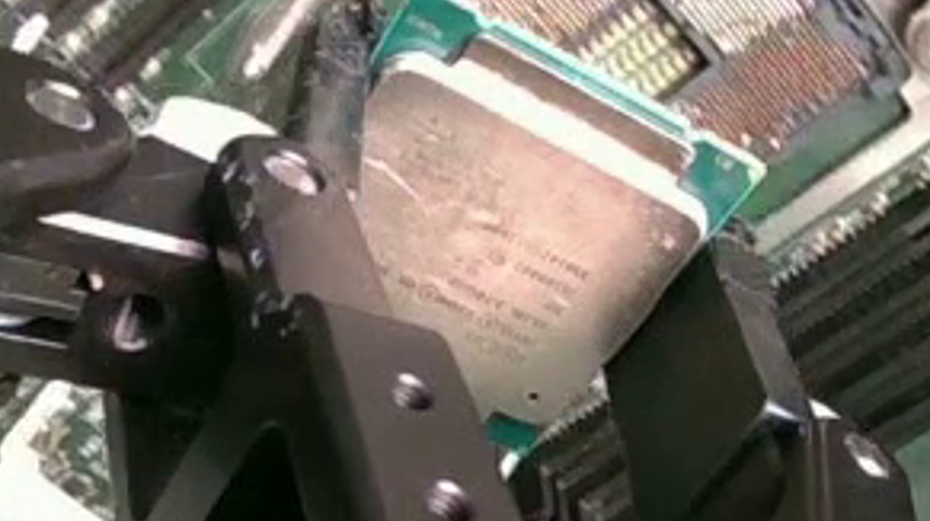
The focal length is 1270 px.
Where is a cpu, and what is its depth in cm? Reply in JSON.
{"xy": [525, 212], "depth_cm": 14.1}
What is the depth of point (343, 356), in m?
0.088
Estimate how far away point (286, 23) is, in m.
0.166
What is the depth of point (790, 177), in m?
0.180
